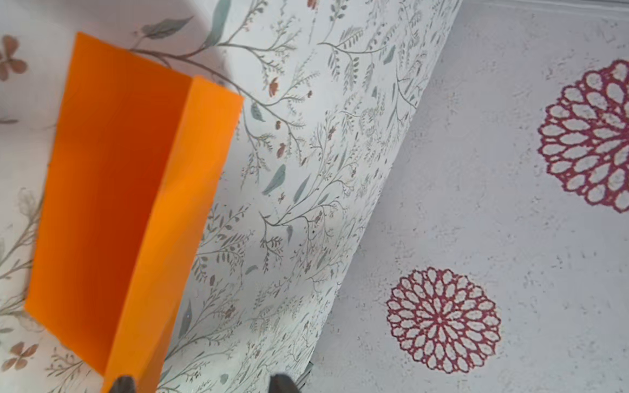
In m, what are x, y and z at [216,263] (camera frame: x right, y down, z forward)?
(-0.072, 0.046, 0.256)

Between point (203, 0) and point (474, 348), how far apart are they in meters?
0.739

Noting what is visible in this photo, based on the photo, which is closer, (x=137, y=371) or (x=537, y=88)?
(x=137, y=371)

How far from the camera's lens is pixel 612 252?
2.261 ft

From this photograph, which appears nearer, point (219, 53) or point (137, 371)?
point (137, 371)

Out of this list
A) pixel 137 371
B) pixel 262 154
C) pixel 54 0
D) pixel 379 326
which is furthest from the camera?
pixel 379 326

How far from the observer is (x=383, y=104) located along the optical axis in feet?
1.623

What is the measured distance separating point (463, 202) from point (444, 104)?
0.168 metres

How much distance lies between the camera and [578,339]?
69.9 cm

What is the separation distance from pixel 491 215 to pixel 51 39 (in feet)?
2.424

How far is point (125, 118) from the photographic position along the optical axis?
0.103 metres

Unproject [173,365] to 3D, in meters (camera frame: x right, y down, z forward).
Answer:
(-0.104, 0.118, 0.254)

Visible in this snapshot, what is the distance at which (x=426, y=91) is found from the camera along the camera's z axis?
0.763 metres

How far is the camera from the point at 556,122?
71.0 centimetres

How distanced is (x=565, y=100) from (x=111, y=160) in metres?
0.755

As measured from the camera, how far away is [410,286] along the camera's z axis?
30.33 inches

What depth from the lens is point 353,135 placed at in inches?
17.16

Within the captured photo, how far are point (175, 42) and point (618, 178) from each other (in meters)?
0.727

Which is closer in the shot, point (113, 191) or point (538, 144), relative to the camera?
point (113, 191)

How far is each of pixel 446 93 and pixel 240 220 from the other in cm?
59.7

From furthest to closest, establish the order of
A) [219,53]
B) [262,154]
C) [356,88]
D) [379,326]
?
1. [379,326]
2. [356,88]
3. [262,154]
4. [219,53]

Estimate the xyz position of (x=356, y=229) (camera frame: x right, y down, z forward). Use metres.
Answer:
(0.061, 0.053, 0.666)

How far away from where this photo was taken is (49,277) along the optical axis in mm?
116
